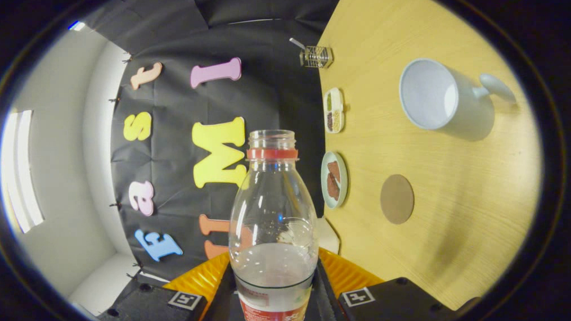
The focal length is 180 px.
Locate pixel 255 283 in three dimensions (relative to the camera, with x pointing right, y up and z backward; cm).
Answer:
(-1.7, -8.6, -8.8)

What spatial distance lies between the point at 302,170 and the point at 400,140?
0.525 meters

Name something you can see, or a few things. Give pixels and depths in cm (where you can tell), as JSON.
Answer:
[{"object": "wire basket", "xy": [317, 57]}, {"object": "wooden table", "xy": [446, 203]}, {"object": "flat brown coaster", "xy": [397, 199], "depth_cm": 28.8}, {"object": "bottle", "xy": [273, 231], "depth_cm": 9.4}, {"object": "round plate", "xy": [334, 180], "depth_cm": 54.8}, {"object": "white cup", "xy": [437, 99]}]

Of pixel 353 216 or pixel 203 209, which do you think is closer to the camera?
pixel 353 216

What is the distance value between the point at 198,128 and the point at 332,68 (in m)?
0.668

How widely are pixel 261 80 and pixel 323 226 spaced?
0.750 metres

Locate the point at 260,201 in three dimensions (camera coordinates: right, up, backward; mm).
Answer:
(-14, -26, -97)

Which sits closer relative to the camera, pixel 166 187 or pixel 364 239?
pixel 364 239

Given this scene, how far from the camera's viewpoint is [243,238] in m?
0.095

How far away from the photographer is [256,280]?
0.288ft

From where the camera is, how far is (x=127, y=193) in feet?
2.756

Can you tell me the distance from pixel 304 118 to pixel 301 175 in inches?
11.01

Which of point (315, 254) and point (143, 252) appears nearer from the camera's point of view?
point (315, 254)

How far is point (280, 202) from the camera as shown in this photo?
0.320ft

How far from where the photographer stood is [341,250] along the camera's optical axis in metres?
0.511

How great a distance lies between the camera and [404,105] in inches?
5.61

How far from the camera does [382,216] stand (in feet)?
1.084

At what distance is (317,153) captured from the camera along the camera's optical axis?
30.84 inches
